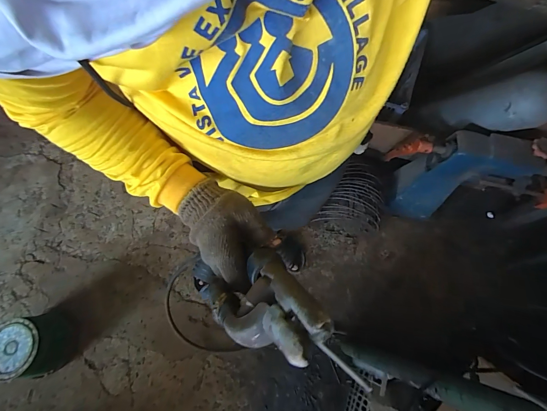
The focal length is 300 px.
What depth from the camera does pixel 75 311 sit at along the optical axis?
994 millimetres

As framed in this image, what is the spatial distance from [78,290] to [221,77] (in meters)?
1.13

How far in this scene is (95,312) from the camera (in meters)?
1.02

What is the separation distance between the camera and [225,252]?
1.030 ft

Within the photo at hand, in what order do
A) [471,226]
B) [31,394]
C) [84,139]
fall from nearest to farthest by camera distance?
1. [84,139]
2. [31,394]
3. [471,226]

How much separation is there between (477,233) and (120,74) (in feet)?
4.55

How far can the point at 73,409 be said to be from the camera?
0.94 m

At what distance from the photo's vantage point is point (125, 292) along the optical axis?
3.521 feet

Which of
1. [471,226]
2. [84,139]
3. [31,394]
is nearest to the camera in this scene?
[84,139]

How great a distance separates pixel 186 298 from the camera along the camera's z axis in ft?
3.58

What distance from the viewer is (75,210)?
3.711ft

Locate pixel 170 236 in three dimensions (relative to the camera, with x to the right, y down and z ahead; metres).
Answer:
(-0.413, 0.118, 1.159)

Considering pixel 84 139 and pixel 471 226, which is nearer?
pixel 84 139

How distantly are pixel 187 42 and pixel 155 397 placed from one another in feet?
3.71

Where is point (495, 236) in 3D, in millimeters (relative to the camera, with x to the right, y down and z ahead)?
(840, 115, 1223)

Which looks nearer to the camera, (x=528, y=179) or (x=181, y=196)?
(x=181, y=196)

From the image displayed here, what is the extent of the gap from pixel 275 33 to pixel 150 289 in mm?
1054

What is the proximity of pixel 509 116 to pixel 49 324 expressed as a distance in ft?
4.87

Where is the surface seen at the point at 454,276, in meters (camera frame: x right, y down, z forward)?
(0.666, 0.259, 1.186)

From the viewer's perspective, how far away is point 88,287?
105.1 cm

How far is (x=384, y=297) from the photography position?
1145 millimetres

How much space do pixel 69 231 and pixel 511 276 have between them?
1.64 m

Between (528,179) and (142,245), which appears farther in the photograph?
(142,245)
